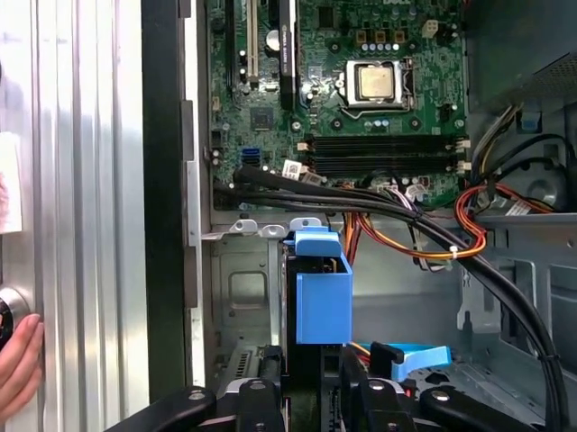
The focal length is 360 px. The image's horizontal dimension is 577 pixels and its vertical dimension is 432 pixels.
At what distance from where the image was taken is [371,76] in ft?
1.095

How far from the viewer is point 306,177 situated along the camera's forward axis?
27.7 cm

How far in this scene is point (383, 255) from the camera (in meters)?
0.353

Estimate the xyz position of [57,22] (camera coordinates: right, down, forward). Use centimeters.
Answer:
(-23.0, -19.8, 35.0)

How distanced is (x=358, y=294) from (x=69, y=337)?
285mm

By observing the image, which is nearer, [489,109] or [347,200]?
[347,200]

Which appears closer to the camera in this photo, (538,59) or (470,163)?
(538,59)

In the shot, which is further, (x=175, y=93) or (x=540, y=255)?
(x=540, y=255)

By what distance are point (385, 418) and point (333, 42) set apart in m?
0.333

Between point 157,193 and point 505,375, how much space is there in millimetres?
305

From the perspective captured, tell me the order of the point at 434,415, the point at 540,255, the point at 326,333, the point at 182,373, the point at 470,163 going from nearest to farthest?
1. the point at 434,415
2. the point at 326,333
3. the point at 182,373
4. the point at 540,255
5. the point at 470,163

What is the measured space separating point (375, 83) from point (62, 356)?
0.402 meters

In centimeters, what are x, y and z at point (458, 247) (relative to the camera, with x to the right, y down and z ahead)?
(12.5, 2.0, 26.1)

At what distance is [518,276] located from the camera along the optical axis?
0.338m

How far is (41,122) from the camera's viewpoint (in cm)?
34.8

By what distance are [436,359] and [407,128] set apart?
9.30 inches

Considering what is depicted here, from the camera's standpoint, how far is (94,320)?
0.346 metres

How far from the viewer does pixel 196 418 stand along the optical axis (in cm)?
9.6

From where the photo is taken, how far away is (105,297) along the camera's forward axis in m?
0.346

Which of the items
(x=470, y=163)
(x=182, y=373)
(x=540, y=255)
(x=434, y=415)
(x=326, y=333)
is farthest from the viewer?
(x=470, y=163)

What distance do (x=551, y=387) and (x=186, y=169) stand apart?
0.252 metres

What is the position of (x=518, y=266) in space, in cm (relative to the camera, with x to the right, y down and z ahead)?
(22.1, 4.5, 33.9)

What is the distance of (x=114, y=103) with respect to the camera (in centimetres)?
35.0
